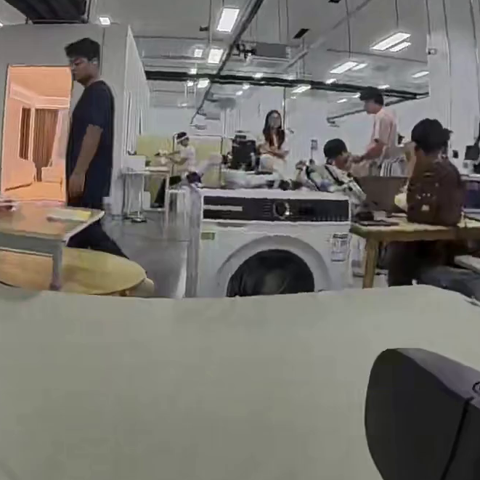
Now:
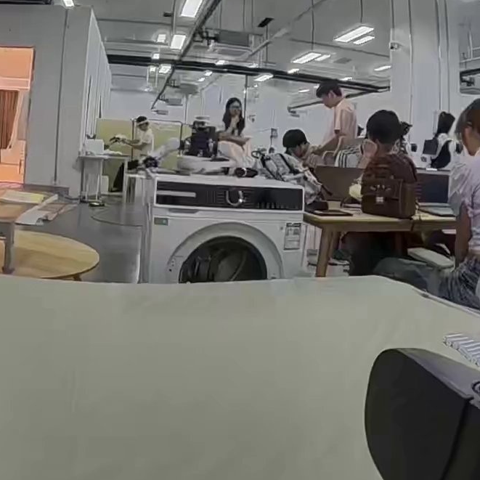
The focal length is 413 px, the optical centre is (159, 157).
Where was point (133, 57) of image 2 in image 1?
[171, 73]
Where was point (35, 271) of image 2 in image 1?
[82, 288]
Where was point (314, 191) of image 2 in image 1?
[359, 201]
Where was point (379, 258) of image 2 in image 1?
[426, 267]
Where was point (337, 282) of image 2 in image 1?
[384, 292]
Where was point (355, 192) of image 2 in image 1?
[401, 201]
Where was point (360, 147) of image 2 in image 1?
[404, 155]
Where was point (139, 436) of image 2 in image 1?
[193, 449]
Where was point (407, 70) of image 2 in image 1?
[445, 75]
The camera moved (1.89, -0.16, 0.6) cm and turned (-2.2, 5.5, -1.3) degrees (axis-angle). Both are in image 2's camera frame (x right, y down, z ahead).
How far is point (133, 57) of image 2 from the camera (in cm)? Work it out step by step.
Match in image 1: (171, 73)
Lens distortion: small
With the camera's turn undone = (171, 73) rotated by (2.2, -5.5, 1.3) degrees = (133, 56)
Shift in y = 56 - 57 = -1 px, too small to triangulate
Estimated depth ≈ 811.4 cm
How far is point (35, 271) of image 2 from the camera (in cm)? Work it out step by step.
Match in image 1: (82, 288)
Lens distortion: too large to triangulate
Estimated depth ≈ 159.8 cm
